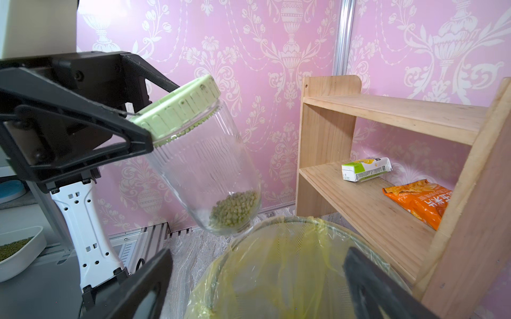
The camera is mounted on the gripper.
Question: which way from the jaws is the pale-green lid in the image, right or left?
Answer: left

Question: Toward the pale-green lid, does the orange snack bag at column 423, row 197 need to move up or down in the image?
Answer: up

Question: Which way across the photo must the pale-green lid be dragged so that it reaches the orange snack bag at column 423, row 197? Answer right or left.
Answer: right

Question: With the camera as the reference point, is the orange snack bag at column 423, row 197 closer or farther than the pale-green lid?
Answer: farther

